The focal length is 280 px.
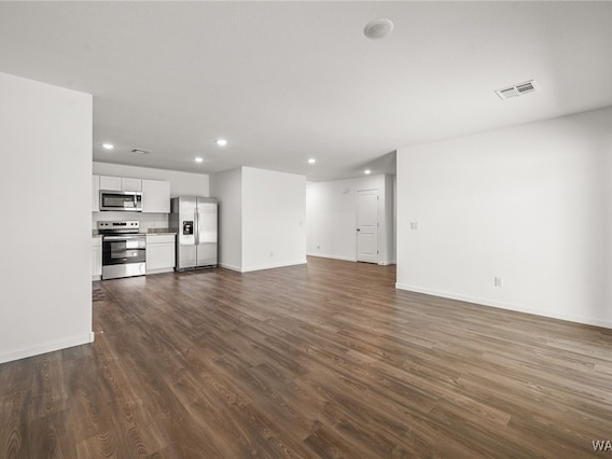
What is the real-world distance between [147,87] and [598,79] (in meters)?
4.35

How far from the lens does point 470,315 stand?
374 centimetres

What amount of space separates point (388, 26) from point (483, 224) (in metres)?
3.42

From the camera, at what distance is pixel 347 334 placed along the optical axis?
3093mm

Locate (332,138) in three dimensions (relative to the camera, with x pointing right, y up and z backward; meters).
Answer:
(0.43, 1.49, -4.55)

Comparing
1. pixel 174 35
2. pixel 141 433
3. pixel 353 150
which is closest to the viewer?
pixel 141 433

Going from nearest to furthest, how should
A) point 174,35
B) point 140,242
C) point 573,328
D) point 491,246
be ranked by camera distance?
point 174,35 → point 573,328 → point 491,246 → point 140,242

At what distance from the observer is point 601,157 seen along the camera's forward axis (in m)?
3.32

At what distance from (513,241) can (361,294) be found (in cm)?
236

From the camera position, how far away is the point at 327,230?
9.63 meters

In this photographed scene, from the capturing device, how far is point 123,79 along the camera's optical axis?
2.65 meters

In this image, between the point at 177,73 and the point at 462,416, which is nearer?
the point at 462,416

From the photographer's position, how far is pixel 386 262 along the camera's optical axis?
8.11 m

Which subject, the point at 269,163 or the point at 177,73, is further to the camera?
the point at 269,163

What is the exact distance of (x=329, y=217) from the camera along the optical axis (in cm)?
956

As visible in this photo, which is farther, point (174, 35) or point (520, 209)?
point (520, 209)

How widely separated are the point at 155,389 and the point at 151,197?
18.8ft

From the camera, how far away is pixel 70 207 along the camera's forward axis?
111 inches

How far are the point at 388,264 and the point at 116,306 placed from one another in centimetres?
656

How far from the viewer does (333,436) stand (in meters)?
1.63

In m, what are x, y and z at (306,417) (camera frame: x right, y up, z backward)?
(0.01, -1.21, -1.80)

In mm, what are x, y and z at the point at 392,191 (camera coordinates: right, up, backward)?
(2605, 1150, -8352)

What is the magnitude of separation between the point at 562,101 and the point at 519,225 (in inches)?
62.5
